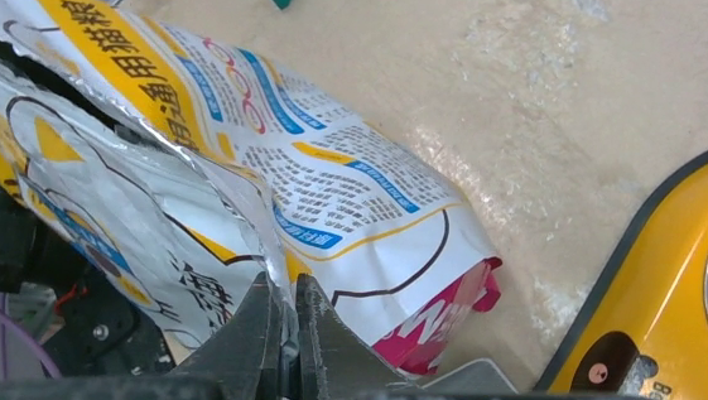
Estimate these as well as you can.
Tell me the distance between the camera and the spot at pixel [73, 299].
Roughly 48.1 centimetres
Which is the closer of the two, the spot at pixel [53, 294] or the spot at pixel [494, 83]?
The spot at pixel [494, 83]
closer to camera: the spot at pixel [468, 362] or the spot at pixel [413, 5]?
The spot at pixel [468, 362]
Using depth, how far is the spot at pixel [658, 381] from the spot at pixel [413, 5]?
Roughly 31.4 centimetres
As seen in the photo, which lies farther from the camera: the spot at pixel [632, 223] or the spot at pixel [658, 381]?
The spot at pixel [632, 223]
